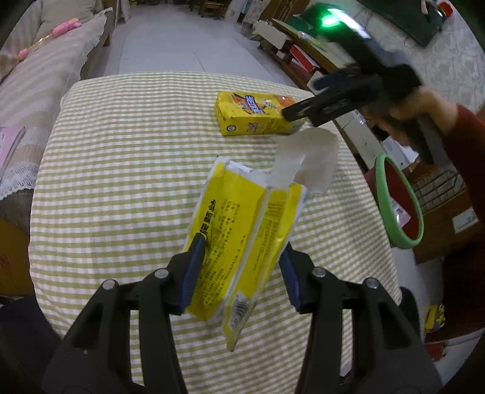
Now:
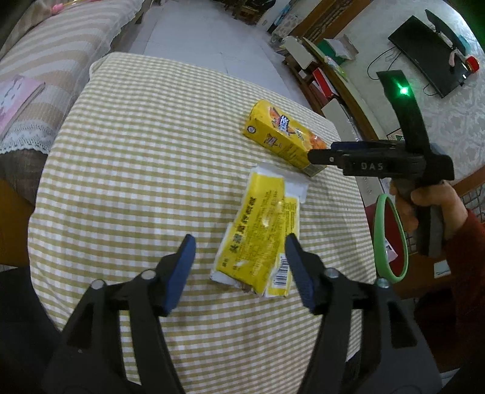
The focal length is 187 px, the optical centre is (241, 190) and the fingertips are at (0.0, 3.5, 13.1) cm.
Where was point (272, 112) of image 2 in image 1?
[236, 99]
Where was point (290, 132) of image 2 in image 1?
[262, 107]
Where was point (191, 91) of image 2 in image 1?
[150, 98]
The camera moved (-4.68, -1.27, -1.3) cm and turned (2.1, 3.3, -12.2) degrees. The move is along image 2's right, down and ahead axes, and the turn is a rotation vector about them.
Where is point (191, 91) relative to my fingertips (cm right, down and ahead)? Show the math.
Match in image 1: (150, 98)
Lens distortion: too large to triangulate
Depth by eye ≈ 24.9 cm
Right of the camera ≈ -7.7 cm
Down from the camera ≈ -15.0 cm
From the fingertips = (right, down, depth) - fingertips = (-7.7, -15.0, 24.9) - (0.0, 3.5, 13.1) = (-7.7, -18.5, 11.8) cm
Between the fingers? no
